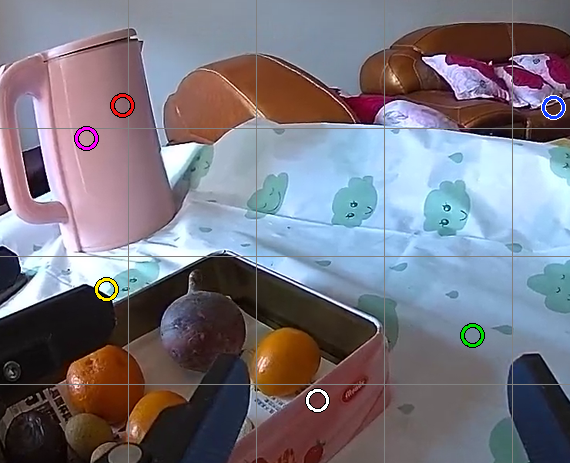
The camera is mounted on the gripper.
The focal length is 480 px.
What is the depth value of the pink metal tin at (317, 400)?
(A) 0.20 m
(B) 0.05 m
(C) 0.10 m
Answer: A
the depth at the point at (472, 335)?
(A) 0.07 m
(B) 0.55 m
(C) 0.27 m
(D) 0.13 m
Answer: C
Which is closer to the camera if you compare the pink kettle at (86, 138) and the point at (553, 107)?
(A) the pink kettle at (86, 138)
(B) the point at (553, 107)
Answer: A
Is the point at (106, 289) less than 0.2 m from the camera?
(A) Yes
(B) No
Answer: B
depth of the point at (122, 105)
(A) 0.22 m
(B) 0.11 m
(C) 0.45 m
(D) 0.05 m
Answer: C
